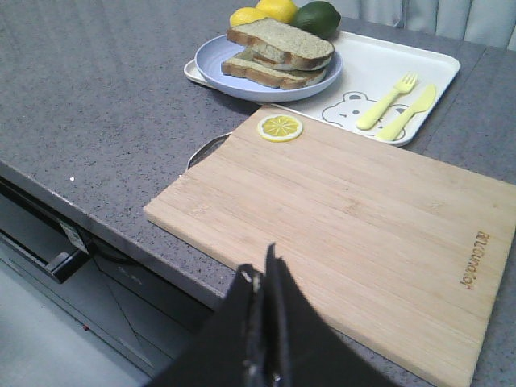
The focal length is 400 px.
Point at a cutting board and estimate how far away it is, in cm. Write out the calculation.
Location: (339, 209)
Opposite edges: (169, 186), (496, 292)
Size in pixels = sqrt((496 - 169)^2 + (292 - 186)^2) = 344 px
Physical size ≈ 32.8 cm
Distance = focal length * physical size / size in pixels = 400 * 32.8 / 344 = 38.1 cm
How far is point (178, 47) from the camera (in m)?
0.736
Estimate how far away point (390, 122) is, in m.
0.528
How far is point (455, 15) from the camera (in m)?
0.694
